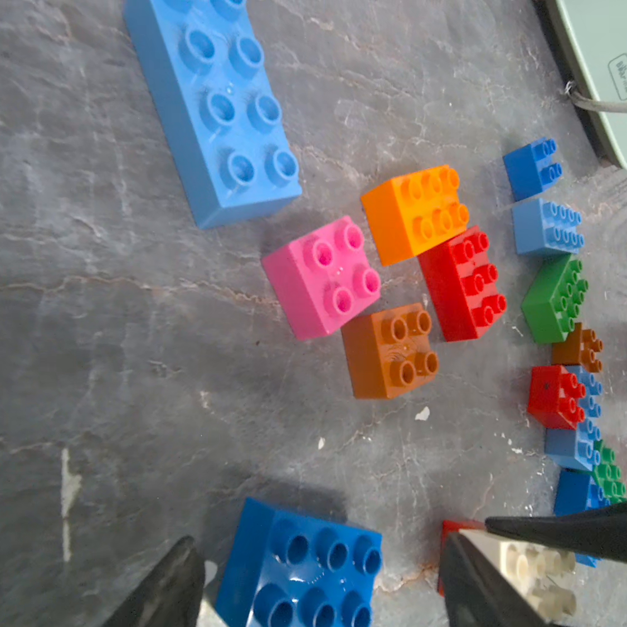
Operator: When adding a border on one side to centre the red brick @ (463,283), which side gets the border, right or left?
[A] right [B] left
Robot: A
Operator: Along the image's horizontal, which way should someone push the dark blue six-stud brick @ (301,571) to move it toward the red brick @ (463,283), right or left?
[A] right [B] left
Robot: A
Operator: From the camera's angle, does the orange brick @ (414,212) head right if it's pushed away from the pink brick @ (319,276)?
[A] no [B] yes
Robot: B
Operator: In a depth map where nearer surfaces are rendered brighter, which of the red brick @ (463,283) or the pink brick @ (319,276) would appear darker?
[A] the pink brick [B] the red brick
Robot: B
